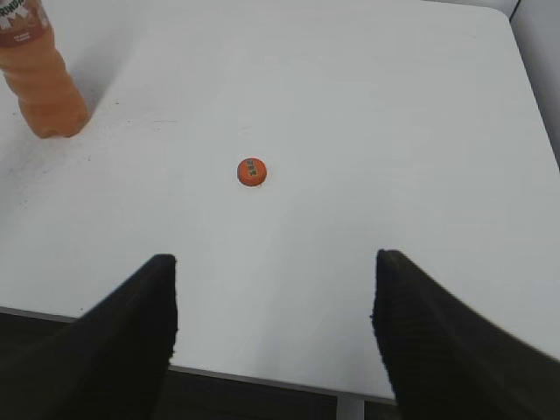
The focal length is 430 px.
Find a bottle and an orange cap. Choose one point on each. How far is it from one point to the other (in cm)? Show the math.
Bottle: pixel (53, 107), depth ≈ 42.6 cm
Orange cap: pixel (251, 170), depth ≈ 42.0 cm
Gap across the image ≈ 20.4 cm
Depth gap = 42.6 - 42.0 = 0.6 cm
Distance = √(gap across the image² + depth gap²) = √(20.4² + 0.6²) = 20.4 cm
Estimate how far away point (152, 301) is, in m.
0.098
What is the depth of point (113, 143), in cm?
44.3
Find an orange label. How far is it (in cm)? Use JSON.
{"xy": [24, 22], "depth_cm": 36.0}
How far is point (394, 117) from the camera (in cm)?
48.2
